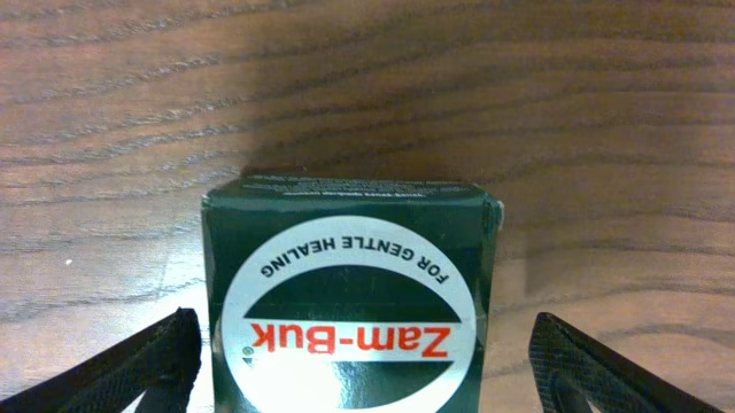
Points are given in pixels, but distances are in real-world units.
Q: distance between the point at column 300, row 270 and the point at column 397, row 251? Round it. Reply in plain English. Around 2 cm.
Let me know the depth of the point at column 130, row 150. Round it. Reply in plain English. Maybe 10 cm.
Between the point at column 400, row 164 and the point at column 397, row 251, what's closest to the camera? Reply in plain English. The point at column 397, row 251 is closer.
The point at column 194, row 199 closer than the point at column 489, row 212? No
